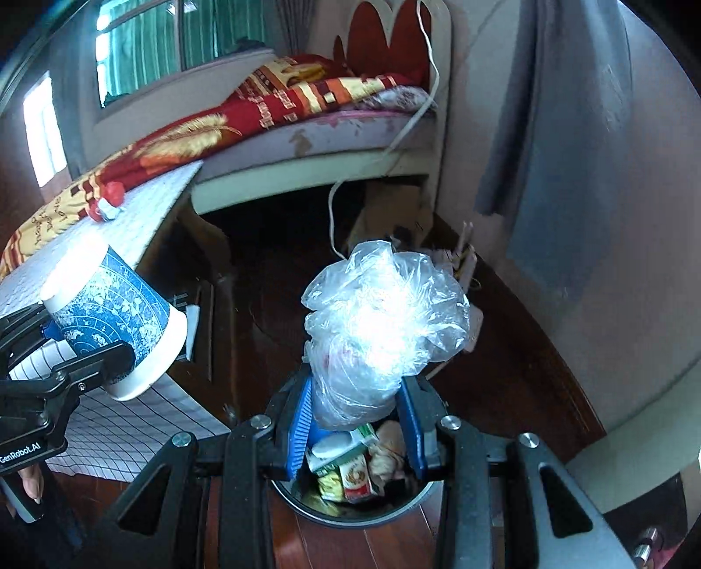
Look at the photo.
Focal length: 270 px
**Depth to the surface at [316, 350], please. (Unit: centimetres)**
10.8 cm

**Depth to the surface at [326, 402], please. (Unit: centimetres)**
10.4 cm

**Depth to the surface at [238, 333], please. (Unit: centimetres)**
71.0 cm

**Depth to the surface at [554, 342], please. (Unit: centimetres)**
53.6 cm

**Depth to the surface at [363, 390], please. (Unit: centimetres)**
9.7 cm

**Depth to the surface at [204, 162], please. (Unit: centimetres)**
56.5 cm

